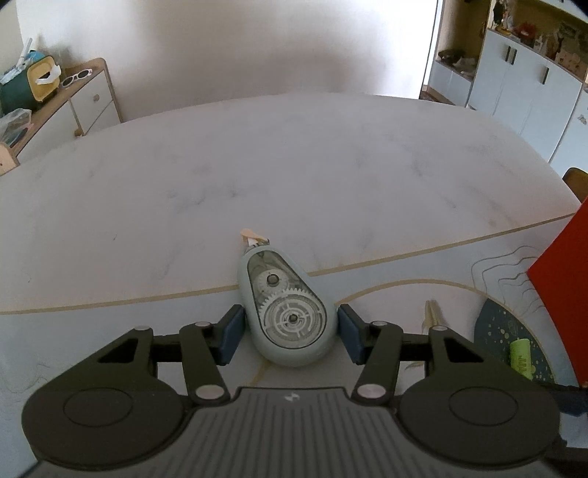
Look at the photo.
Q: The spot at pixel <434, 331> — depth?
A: 8.7 cm
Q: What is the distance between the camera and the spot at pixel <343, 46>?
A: 82.1 cm
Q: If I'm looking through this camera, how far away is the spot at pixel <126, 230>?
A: 23.8 cm
